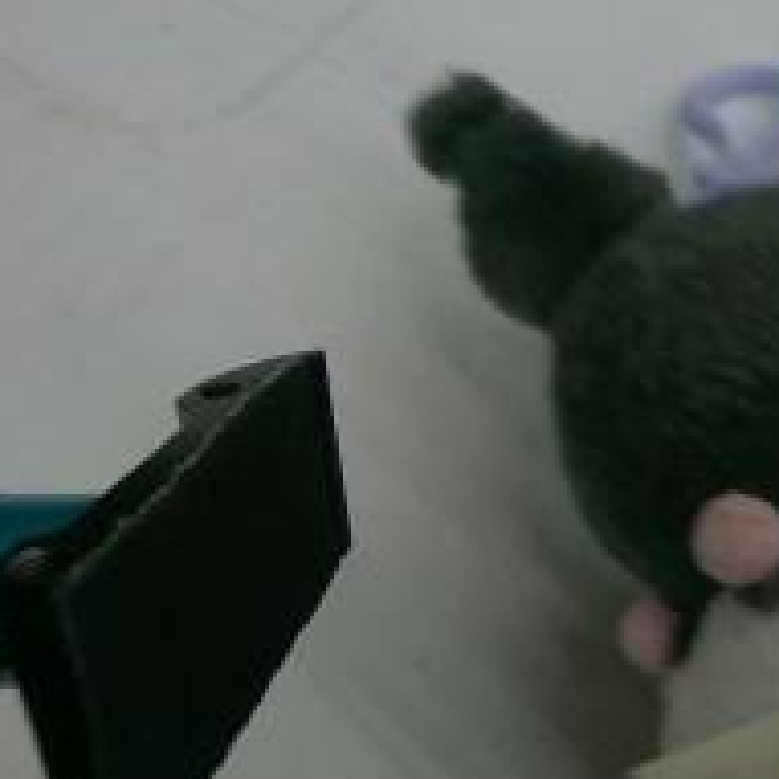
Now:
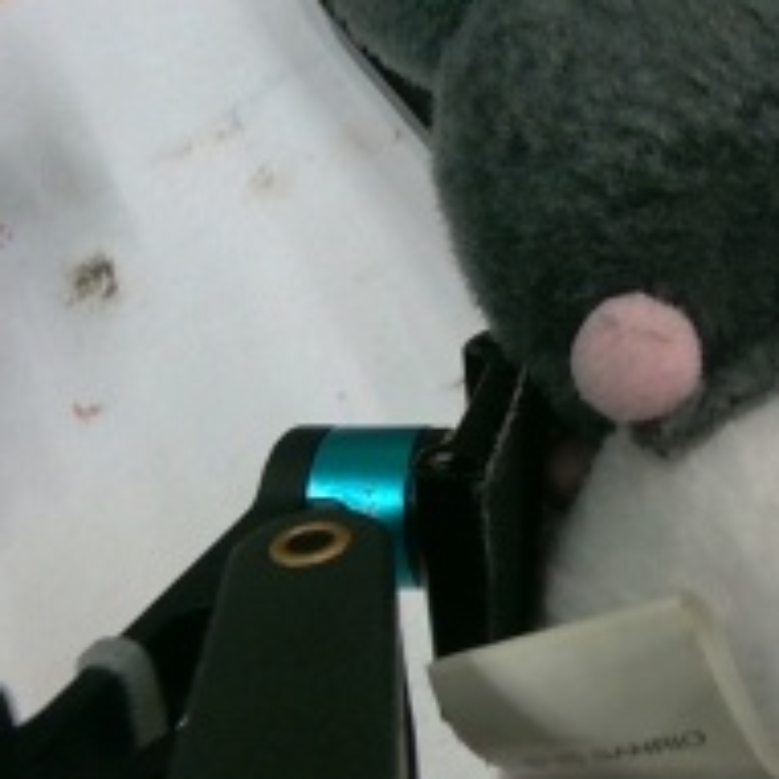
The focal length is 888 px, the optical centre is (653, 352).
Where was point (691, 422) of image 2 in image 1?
moved
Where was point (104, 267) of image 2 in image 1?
out of view
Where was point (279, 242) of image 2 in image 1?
out of view
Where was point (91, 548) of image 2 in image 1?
out of view
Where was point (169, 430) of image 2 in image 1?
out of view
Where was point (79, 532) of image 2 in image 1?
out of view
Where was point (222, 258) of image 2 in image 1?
out of view
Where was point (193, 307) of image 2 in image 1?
out of view
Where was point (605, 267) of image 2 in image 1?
moved
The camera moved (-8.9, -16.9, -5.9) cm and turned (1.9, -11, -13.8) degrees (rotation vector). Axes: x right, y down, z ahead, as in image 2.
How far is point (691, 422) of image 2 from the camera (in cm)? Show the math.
In image 1: it moved, so can't triangulate
Estimated depth ~ 7.6 cm
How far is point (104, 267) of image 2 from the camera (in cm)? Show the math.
In image 1: out of view, so can't triangulate
Estimated depth ~ 33.8 cm
